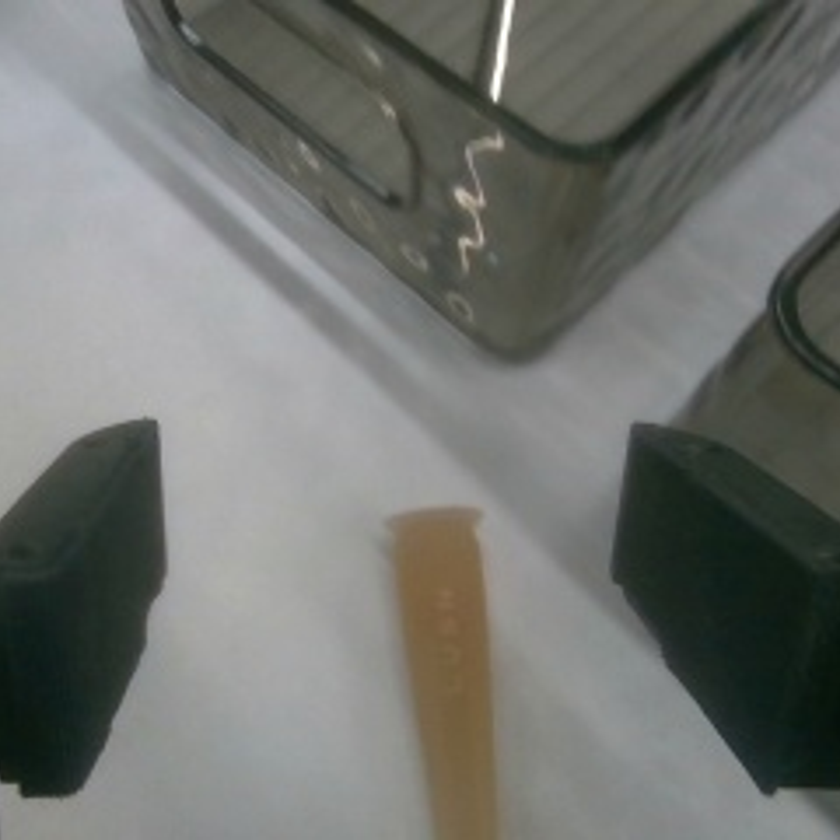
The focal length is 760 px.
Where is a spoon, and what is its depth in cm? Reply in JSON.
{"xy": [446, 659], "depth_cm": 15.5}
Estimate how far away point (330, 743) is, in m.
0.16
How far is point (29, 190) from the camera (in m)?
0.22
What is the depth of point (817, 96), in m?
0.20
